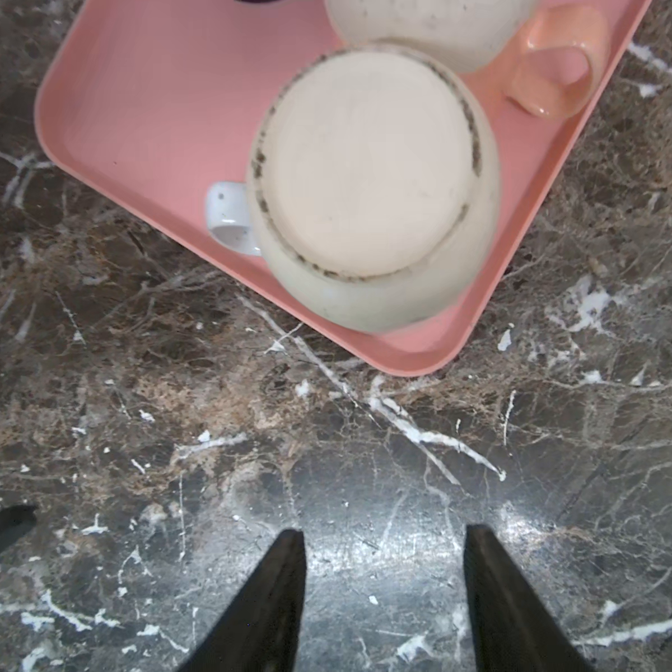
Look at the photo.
If I poke the pink tray at x=167, y=75 on its right side, will it slide toward the centre of the photo?
Answer:
no
If the pink tray at x=167, y=75 were pushed a little toward the left edge of the frame, would it get farther from the centre?
Answer:
yes
